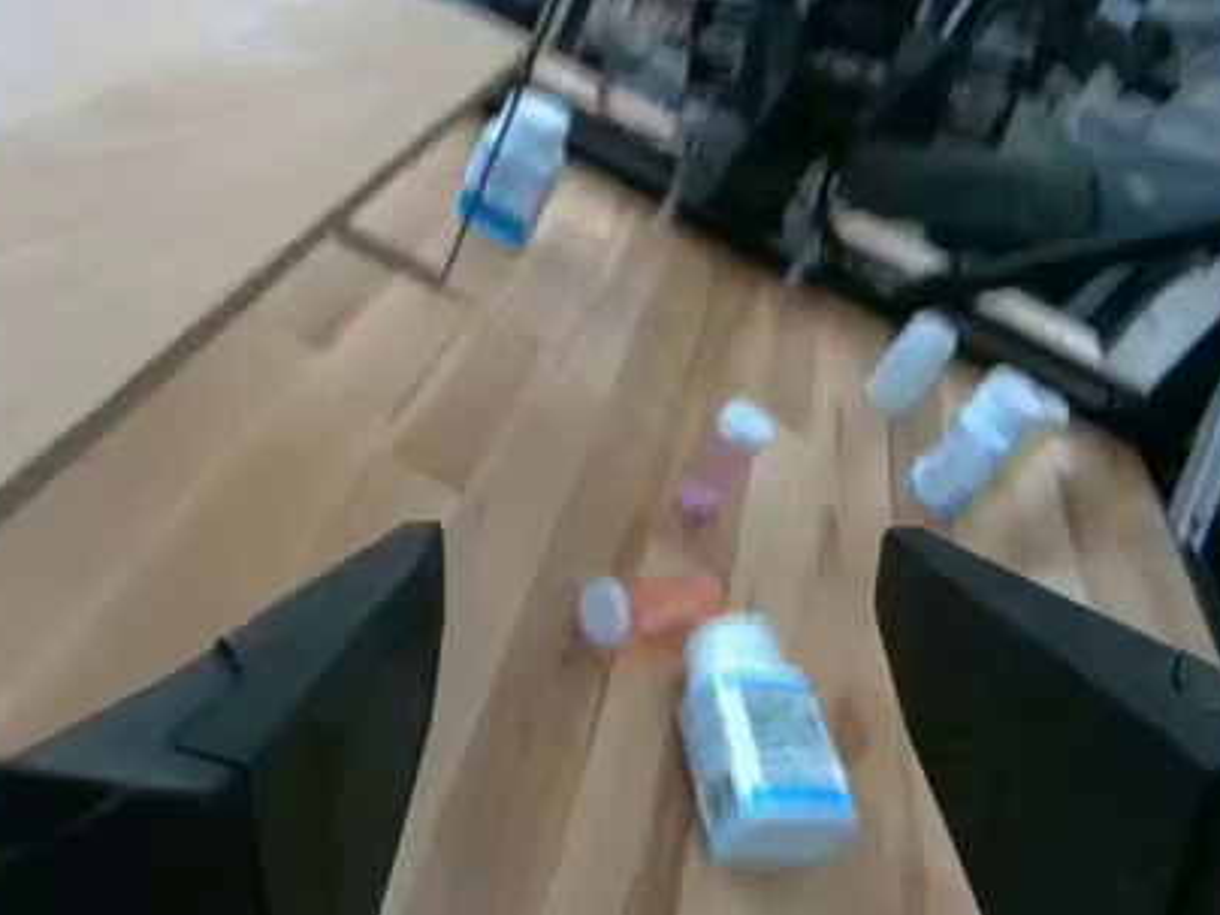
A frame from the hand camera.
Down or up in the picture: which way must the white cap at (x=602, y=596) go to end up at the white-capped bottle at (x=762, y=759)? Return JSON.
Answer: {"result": "down"}
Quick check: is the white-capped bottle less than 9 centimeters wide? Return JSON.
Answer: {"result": true}
